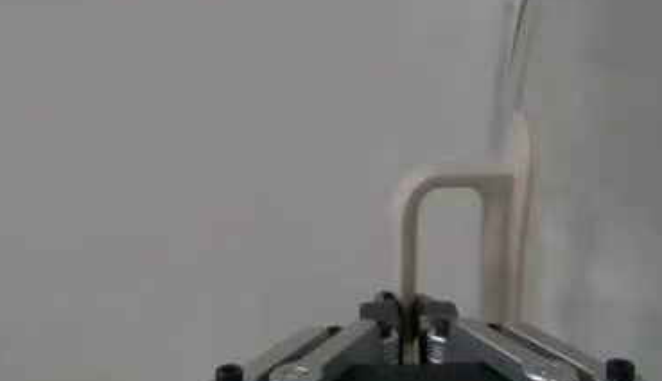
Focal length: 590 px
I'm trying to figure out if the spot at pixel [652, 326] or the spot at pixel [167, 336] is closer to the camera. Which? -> the spot at pixel [652, 326]
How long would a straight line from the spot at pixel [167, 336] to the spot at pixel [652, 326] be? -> 481 mm
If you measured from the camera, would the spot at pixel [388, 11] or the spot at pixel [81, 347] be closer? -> the spot at pixel [388, 11]
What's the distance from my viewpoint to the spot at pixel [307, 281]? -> 599 mm
